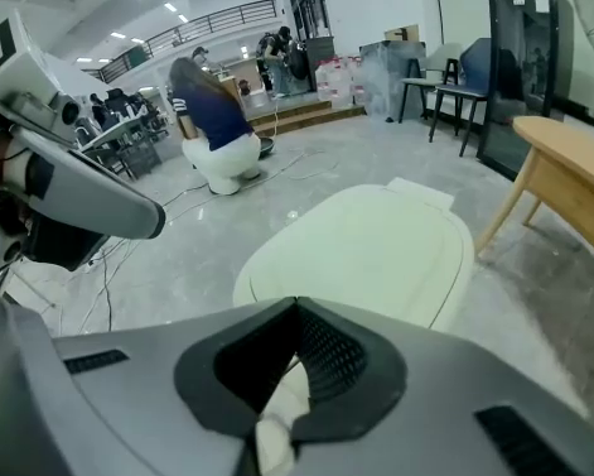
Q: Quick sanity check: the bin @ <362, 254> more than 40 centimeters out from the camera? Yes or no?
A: No
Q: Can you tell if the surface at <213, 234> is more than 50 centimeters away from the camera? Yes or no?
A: Yes
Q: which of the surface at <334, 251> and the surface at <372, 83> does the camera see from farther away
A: The surface at <372, 83>
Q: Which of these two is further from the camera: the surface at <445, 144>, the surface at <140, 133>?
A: The surface at <140, 133>
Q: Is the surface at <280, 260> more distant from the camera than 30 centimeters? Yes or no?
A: No
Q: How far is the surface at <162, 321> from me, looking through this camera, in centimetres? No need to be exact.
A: Approx. 64 centimeters
